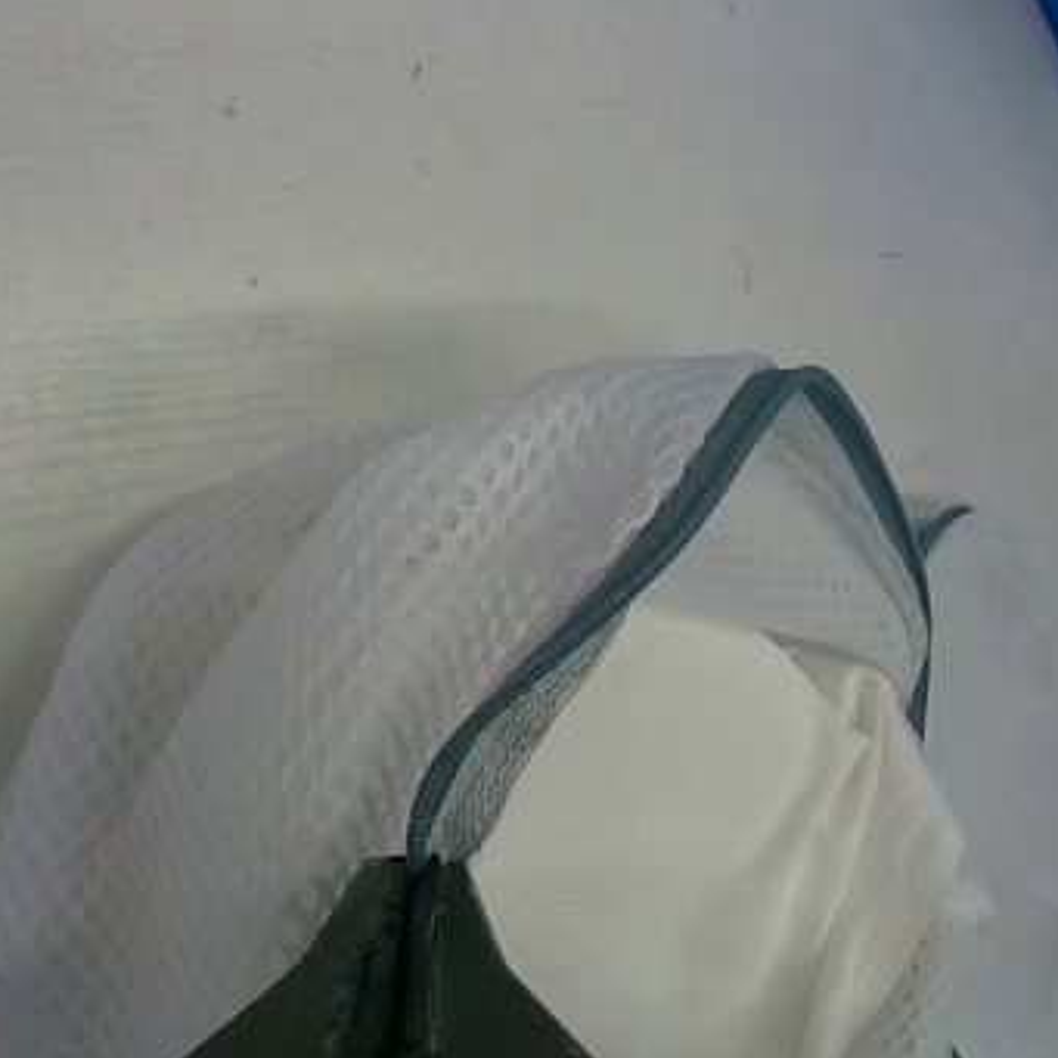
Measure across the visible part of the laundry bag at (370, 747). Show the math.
Physical size ≈ 16.3 cm
Edges: (26, 747), (919, 747)
Size in the image = 919 - 26 = 893 px
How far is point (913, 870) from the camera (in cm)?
23.0
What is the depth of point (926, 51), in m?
0.344
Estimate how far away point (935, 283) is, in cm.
34.9
